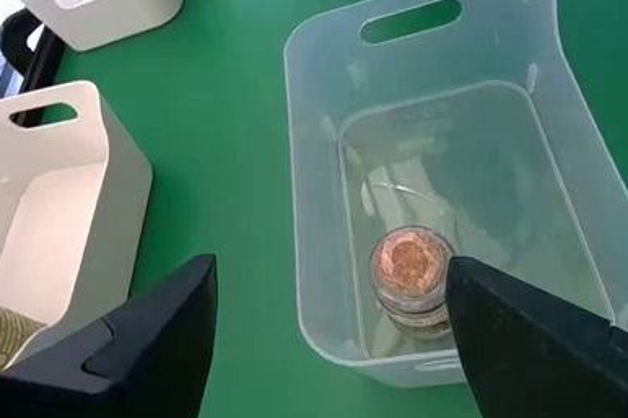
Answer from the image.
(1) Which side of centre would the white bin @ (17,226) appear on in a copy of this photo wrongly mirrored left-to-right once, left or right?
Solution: right
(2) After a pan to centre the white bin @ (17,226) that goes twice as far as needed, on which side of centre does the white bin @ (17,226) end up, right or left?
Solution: right
